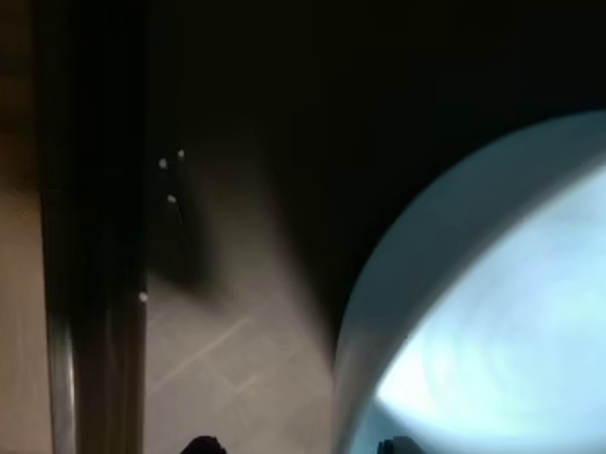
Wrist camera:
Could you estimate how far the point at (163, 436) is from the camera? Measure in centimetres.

12.6 centimetres

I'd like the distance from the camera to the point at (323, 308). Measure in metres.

0.121 metres

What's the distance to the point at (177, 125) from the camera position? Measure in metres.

0.104 metres

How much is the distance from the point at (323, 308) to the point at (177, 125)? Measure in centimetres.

4.7 centimetres

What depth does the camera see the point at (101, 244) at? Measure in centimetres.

10.9 centimetres

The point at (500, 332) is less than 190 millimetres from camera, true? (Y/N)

Y

